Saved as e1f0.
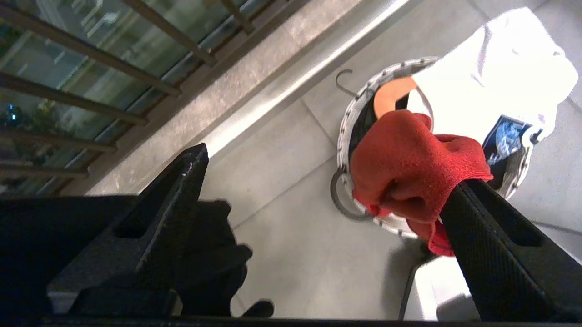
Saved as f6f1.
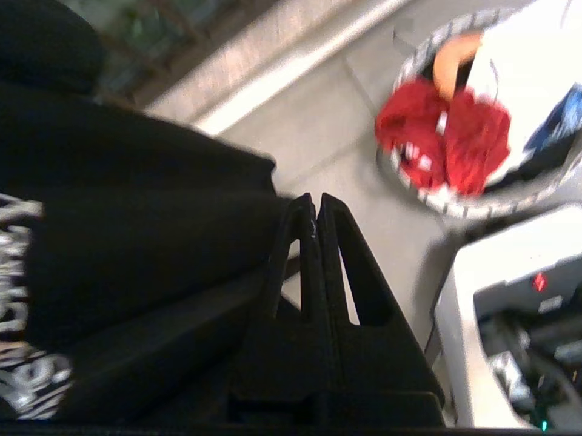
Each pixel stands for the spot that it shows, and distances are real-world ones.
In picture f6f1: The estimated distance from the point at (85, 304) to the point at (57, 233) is 5.4 cm.
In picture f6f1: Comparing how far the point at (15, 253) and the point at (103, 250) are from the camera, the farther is the point at (103, 250).
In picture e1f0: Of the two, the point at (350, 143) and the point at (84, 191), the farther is the point at (84, 191).
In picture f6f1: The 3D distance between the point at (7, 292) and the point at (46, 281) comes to 2.3 cm.
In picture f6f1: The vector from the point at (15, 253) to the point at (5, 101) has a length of 11.2 cm.
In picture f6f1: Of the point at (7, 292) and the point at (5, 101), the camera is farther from the point at (5, 101).
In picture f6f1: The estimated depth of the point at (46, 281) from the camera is 25.3 cm.
